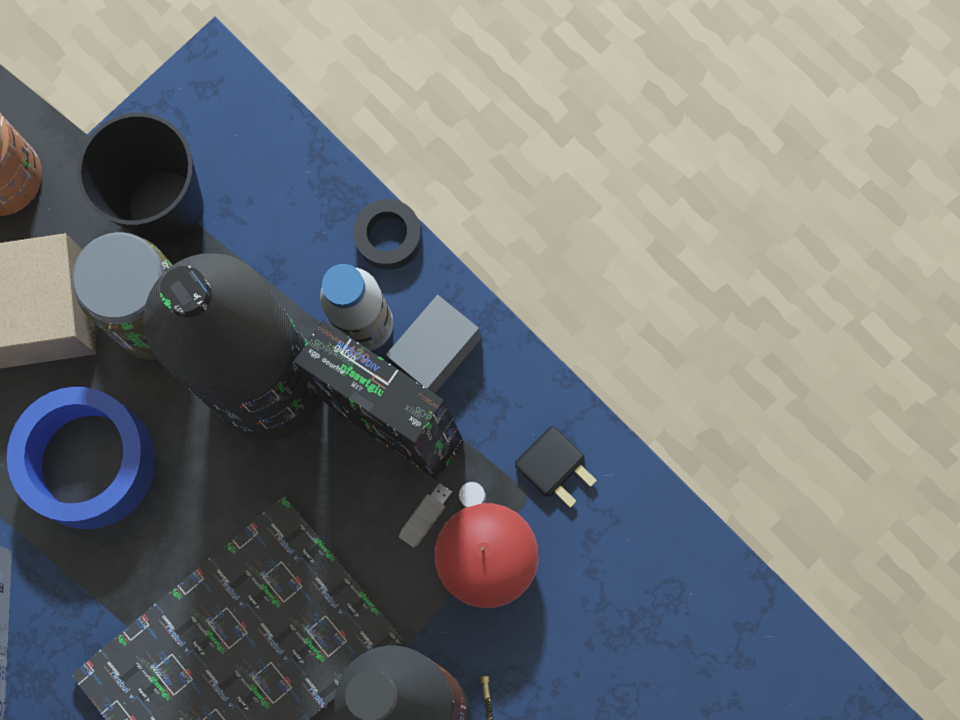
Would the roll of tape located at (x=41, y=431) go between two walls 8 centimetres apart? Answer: no
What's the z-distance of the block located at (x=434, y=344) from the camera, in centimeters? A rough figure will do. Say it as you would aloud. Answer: one hundred fifty-six centimetres
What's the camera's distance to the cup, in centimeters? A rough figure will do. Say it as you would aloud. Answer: one hundred sixty-three centimetres
